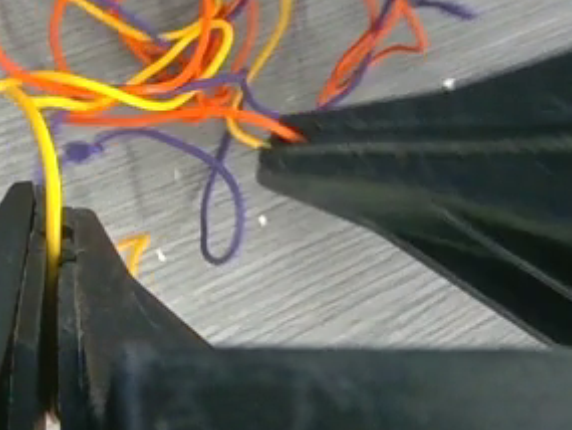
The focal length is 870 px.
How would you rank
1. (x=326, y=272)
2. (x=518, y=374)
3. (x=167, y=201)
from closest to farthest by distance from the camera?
(x=518, y=374)
(x=167, y=201)
(x=326, y=272)

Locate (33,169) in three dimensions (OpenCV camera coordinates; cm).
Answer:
(-6.6, -1.1, 22.0)

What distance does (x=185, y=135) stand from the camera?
246 mm

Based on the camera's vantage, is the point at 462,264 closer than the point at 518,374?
No

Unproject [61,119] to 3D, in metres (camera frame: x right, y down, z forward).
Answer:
(-0.059, -0.025, 0.223)

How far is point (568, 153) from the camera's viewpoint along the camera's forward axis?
0.520 feet

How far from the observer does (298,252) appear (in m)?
0.273

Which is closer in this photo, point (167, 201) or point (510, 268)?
point (510, 268)

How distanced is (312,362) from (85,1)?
20.1cm

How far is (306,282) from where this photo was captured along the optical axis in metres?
0.276

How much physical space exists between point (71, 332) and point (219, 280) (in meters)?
0.173

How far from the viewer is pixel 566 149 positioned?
0.522 feet

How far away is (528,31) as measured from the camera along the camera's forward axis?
0.318 meters

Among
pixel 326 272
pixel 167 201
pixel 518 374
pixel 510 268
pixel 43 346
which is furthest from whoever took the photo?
pixel 326 272

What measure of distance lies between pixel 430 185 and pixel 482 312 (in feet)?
0.523

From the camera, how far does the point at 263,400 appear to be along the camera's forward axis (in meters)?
0.035

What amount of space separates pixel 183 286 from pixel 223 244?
0.68 inches

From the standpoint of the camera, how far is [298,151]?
7.39 inches

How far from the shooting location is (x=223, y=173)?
0.254 m

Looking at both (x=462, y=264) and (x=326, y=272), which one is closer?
(x=462, y=264)

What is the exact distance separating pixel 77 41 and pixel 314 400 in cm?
20.2

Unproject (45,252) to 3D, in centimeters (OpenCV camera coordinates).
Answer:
(-3.1, 0.5, 10.9)
